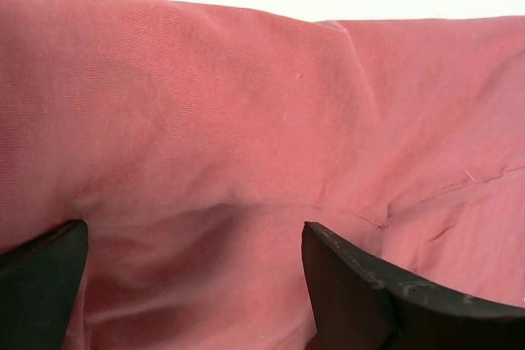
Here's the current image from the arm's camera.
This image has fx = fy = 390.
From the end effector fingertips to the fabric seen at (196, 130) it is 4 cm.
